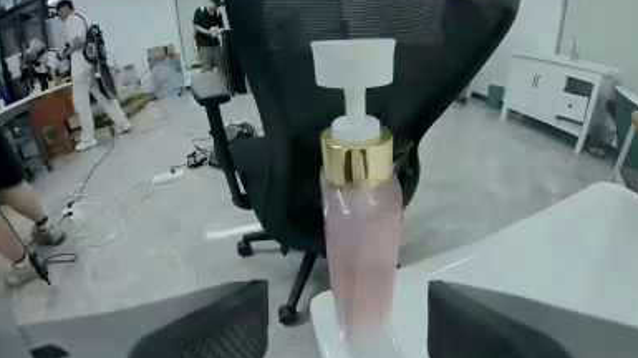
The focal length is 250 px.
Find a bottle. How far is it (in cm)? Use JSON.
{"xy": [360, 188], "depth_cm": 12.4}
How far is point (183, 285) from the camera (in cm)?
84.8
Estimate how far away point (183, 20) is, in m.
3.86
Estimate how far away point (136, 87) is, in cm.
373.4
